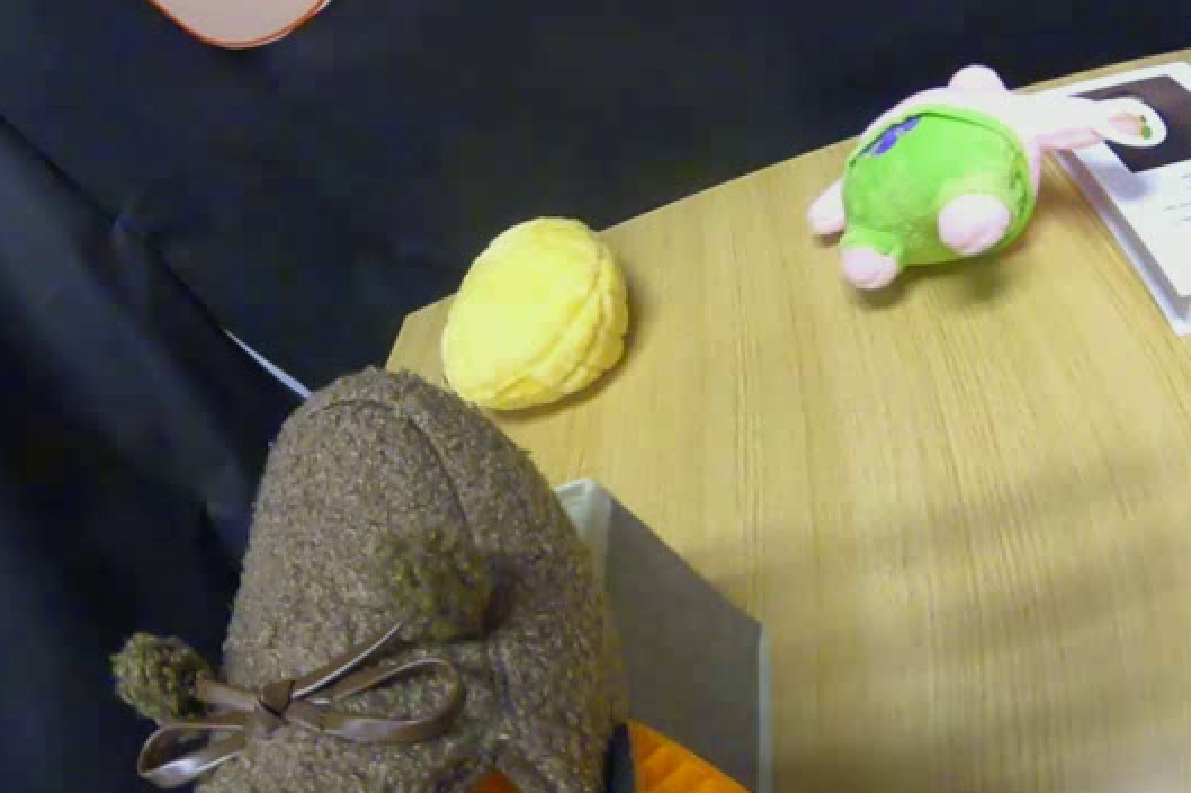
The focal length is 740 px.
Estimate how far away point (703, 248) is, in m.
0.614
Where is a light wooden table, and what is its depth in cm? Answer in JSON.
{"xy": [1153, 598], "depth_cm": 25.1}
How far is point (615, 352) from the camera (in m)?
0.557
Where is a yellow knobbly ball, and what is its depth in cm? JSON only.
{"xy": [534, 312], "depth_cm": 52.4}
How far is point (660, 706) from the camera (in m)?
0.242
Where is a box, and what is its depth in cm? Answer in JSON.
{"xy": [681, 643], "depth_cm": 27.3}
